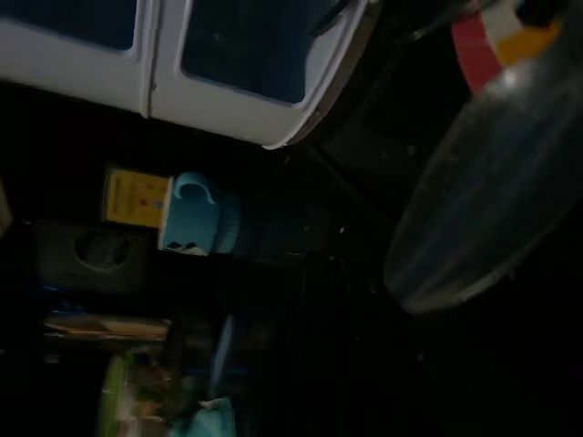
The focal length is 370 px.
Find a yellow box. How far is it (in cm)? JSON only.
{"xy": [136, 195], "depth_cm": 50.8}
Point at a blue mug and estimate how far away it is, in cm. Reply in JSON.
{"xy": [197, 225], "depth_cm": 41.2}
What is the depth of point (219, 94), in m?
0.236
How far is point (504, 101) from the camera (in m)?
0.096
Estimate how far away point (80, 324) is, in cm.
50.4
